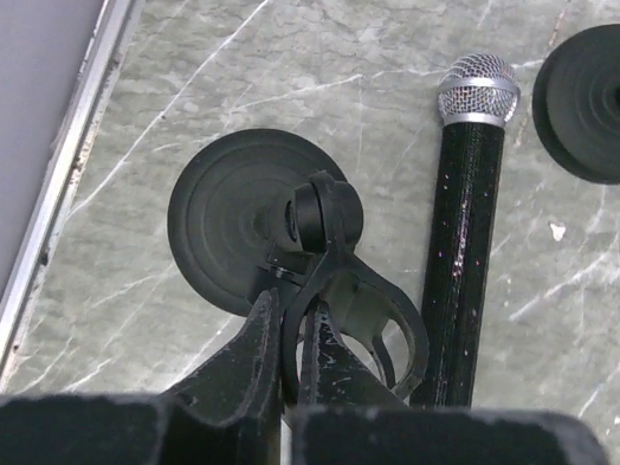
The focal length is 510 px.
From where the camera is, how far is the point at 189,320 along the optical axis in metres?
0.346

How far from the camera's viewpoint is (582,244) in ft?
1.143

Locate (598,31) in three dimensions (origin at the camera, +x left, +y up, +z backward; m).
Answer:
(-0.196, 0.137, -0.343)

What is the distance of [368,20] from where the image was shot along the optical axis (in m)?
0.359

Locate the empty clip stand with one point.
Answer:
(213, 220)

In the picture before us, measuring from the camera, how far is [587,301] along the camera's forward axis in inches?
13.61

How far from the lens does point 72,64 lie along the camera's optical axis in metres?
0.374

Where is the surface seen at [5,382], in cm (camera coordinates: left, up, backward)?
(20.6, -10.2, -34.5)

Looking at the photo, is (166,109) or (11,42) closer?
(11,42)

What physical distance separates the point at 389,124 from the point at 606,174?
15.0 cm

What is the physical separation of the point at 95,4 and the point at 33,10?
0.203 ft

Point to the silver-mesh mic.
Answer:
(462,266)

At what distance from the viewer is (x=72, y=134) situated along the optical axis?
1.172 ft

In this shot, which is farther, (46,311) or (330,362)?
(46,311)

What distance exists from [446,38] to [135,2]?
219 millimetres

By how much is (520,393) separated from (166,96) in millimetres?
317

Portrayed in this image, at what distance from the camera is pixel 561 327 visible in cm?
34.5

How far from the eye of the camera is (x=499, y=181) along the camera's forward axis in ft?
1.153
